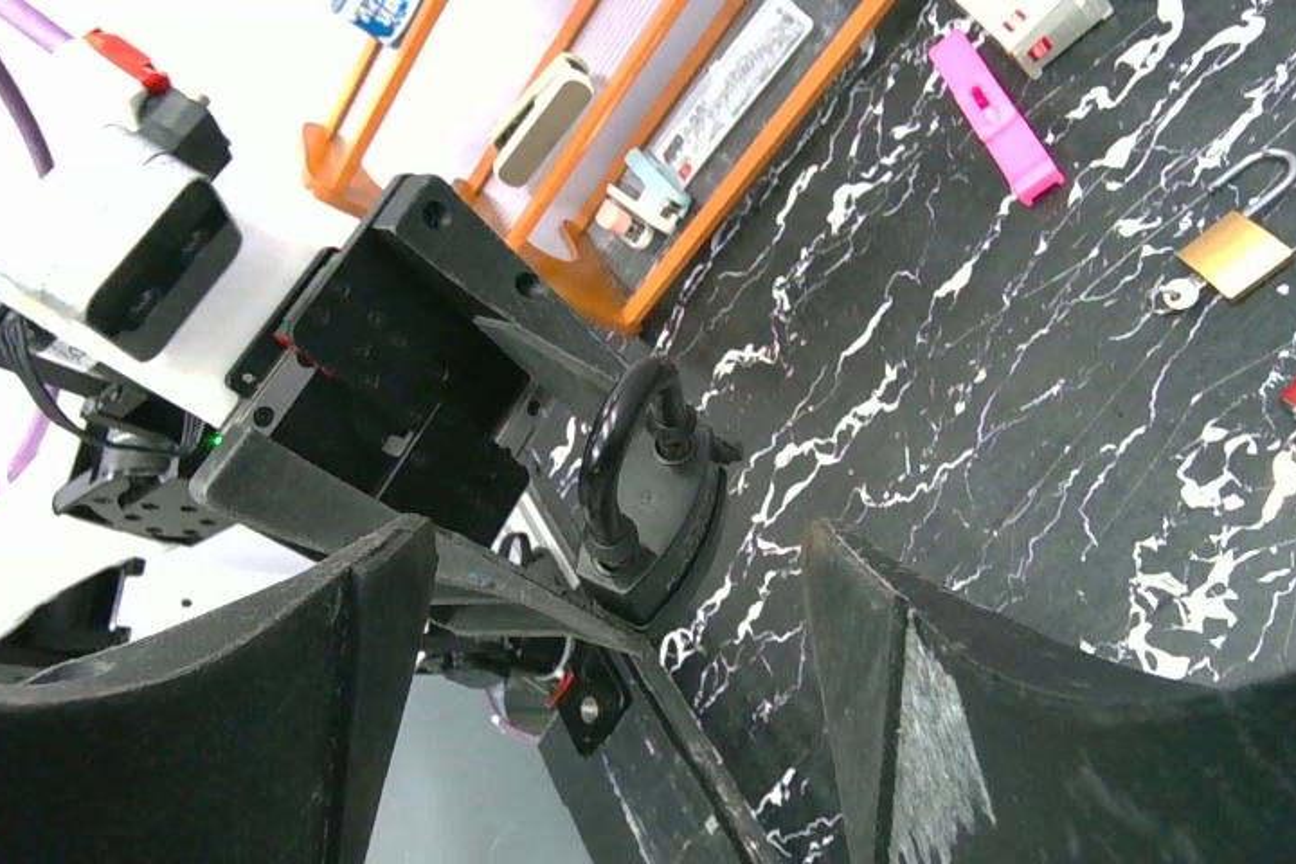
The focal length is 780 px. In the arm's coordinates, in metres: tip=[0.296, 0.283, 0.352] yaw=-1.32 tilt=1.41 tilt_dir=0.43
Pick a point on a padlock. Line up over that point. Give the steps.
Padlock: pixel (1235, 256)
Spot straight below the gripper: (1165, 694)
Offset right in the picture ≈ 0.088 m
Offset up in the picture ≈ 0.191 m
Picture right, in the arm's axes = (cos(yaw), sin(yaw)) = (cos(-1.32), sin(-1.32)) = (0.248, -0.969)
Picture up, in the arm's axes = (-sin(yaw), cos(yaw)) = (0.969, 0.248)
Move = offset right × picture right + offset up × picture up = 0.088 × (0.248, -0.969) + 0.191 × (0.969, 0.248) = (0.207, -0.038) m
New position = tip + move = (0.296, 0.283) + (0.207, -0.038) = (0.503, 0.245) m
Distance to move = √(0.207² + (-0.038)²) = 0.210 m
Lined up before moving (within 0.02 m)? 0.210 ≥ 0.02, so no
